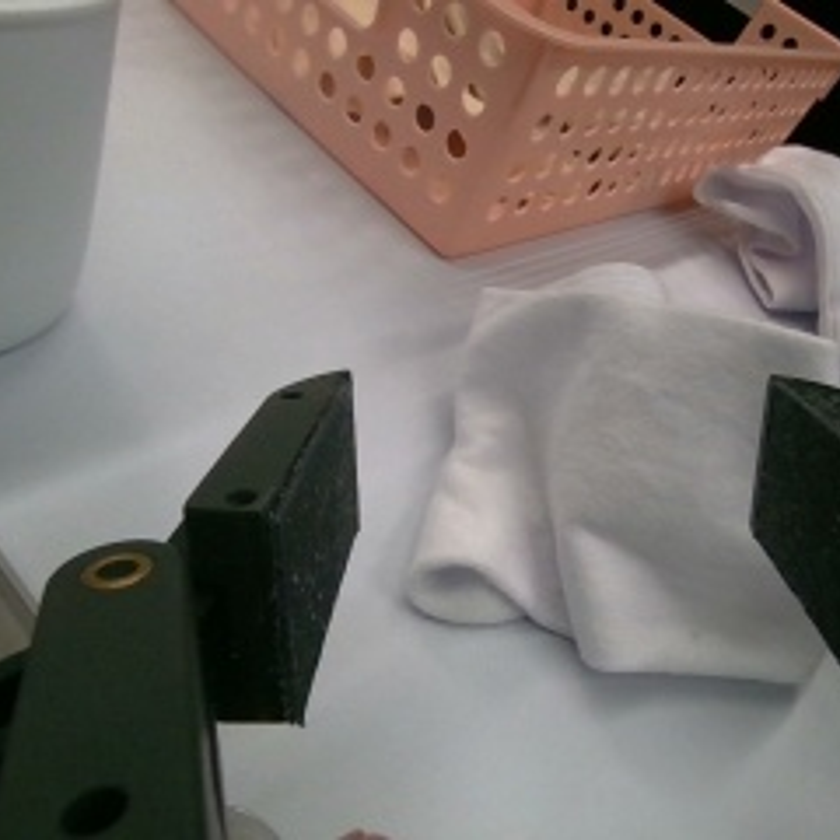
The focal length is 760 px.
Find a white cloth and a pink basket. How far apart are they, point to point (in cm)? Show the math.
White cloth: pixel (589, 537), depth ≈ 17.3 cm
Pink basket: pixel (526, 117), depth ≈ 22.1 cm
Difference in the image plane ≈ 11.5 cm
Depth difference = 22.1 - 17.3 = 4.8 cm
Total distance = √(difference in the image plane² + depth difference²) = √(11.5² + 4.8²) = 12.5 cm
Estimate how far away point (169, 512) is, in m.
0.156
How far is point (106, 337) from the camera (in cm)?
18.0
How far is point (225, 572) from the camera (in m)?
0.077
